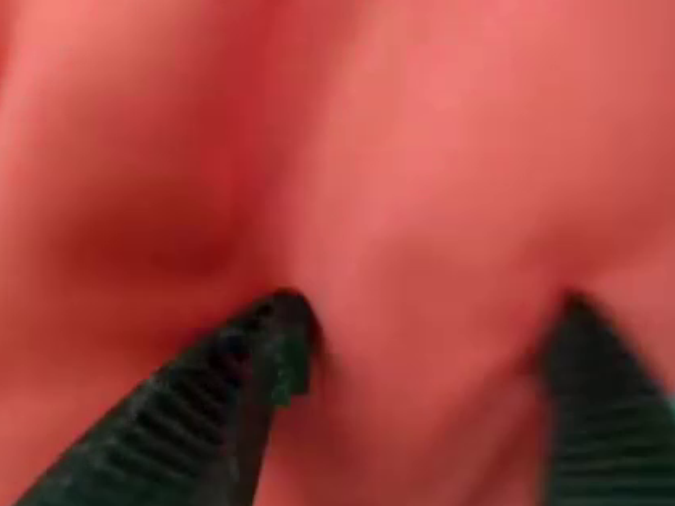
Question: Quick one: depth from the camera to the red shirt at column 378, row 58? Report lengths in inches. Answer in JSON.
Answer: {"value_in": 4.4}

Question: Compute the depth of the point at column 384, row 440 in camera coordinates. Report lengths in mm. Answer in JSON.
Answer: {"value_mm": 130}

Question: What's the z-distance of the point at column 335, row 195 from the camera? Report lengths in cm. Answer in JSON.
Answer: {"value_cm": 11.9}

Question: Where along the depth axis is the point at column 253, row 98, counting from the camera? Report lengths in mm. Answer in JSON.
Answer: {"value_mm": 117}

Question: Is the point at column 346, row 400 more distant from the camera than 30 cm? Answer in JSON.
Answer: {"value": false}

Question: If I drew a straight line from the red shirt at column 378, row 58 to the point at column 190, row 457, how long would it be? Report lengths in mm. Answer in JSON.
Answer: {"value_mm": 64}

